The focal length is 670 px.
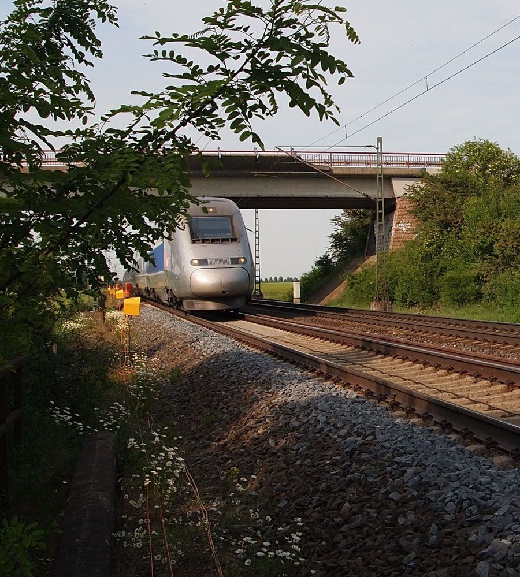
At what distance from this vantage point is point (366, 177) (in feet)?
121

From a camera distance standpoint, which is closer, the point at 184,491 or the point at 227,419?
the point at 184,491

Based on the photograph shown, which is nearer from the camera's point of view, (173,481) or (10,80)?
(10,80)

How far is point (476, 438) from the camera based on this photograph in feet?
18.1

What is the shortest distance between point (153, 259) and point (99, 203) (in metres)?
0.87

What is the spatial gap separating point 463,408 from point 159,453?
2.79 meters

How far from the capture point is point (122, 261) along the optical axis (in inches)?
126

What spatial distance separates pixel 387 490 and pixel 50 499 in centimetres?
264

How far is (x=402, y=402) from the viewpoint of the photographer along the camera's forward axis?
6969 millimetres

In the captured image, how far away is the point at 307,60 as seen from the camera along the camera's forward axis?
2.51 m

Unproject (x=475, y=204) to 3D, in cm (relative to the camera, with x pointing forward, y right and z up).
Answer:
(2938, 939, 368)

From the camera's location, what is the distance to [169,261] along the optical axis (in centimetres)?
2095

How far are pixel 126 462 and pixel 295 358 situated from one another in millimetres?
4720

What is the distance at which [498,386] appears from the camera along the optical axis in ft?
25.9

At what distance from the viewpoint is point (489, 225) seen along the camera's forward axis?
1096 inches

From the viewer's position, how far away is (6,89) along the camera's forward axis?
2.79 m

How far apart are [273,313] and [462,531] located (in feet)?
64.8

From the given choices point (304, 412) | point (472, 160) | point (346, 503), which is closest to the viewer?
point (346, 503)

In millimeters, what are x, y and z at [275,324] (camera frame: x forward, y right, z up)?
(17812, 420, -948)

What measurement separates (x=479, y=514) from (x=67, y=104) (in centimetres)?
315

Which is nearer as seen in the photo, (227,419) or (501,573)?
(501,573)

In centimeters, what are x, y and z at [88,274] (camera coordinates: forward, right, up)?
(316, -81, 7)

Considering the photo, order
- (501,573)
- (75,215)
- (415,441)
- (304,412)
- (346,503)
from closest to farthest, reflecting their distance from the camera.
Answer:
(75,215)
(501,573)
(346,503)
(415,441)
(304,412)
